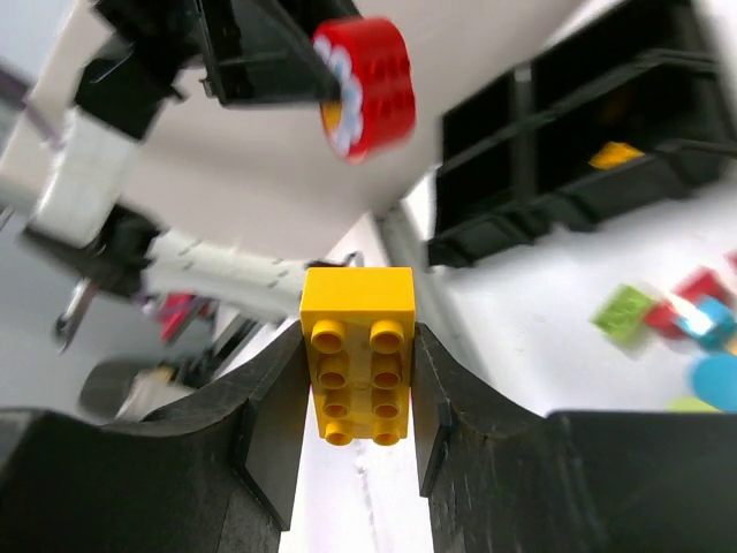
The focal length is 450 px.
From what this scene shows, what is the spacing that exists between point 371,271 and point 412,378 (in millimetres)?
34

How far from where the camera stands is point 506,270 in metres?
0.552

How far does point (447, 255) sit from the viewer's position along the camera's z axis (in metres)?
0.573

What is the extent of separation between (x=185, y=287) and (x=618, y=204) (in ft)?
1.605

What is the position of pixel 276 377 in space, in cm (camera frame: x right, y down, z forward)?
(-2.2, 2.2, 9.6)

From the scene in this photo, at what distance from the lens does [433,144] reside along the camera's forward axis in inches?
32.23

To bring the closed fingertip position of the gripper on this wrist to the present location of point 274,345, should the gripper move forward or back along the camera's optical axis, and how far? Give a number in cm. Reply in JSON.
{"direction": "back", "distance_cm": 3.1}

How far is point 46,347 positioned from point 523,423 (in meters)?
3.148

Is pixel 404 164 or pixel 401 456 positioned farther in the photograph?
pixel 404 164

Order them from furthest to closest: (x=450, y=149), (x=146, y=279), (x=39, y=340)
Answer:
(x=39, y=340)
(x=450, y=149)
(x=146, y=279)

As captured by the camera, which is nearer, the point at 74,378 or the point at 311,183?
the point at 311,183

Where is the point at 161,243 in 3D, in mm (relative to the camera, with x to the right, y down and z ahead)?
(-256, -35, 531)

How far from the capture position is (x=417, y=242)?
74.4 centimetres

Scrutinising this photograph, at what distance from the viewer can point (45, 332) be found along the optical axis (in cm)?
257.0

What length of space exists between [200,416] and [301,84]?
0.182 metres

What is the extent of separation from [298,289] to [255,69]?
0.355 meters

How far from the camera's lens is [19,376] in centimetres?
237.3

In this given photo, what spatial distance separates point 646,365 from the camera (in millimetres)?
381

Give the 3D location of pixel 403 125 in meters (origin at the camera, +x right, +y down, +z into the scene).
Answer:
(0.012, -0.071, 0.217)

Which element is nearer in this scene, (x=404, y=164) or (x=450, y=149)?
(x=450, y=149)

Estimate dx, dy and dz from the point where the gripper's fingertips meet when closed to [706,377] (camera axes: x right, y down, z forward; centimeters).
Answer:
(23.9, 5.5, 16.8)

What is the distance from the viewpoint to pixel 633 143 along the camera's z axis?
48.9cm

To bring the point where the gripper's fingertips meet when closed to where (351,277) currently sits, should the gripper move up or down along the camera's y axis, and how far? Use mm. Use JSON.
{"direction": "up", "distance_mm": 18}

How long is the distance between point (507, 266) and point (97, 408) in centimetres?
269.7

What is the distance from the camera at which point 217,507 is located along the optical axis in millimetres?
66

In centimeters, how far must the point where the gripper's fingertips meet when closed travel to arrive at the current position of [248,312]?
84.0

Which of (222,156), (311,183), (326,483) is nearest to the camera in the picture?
(326,483)
